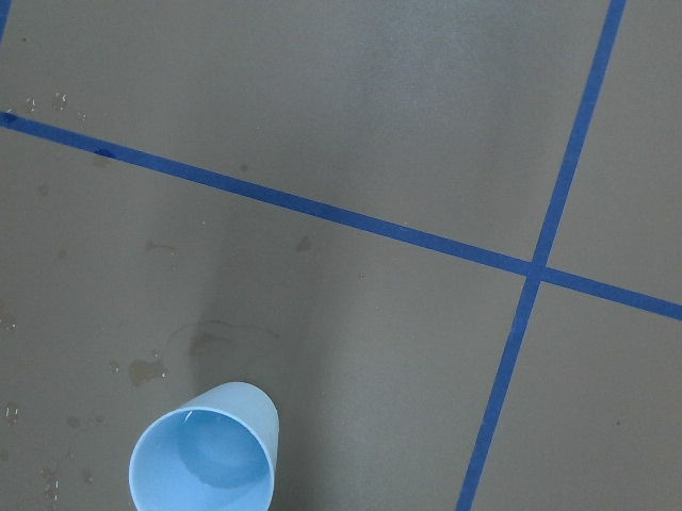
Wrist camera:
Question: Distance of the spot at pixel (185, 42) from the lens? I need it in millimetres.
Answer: Approx. 329 millimetres.

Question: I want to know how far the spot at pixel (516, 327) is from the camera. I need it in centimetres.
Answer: Approx. 33.0 centimetres.

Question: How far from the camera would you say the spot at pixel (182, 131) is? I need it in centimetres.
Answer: Approx. 33.2 centimetres.

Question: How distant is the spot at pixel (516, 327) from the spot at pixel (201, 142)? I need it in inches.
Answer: Approx. 9.7 inches.

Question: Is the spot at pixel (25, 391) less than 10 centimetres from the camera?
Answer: No.

